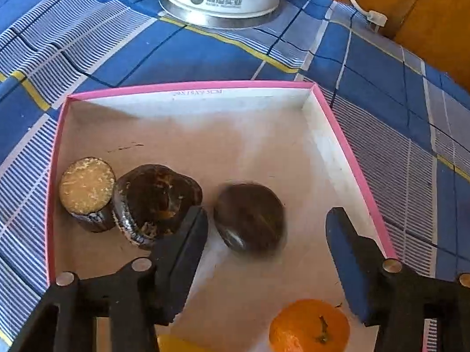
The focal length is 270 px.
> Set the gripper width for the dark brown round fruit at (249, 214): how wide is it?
1.5 inches
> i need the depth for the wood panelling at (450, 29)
14.1 inches
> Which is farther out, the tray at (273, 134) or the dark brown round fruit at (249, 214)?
the tray
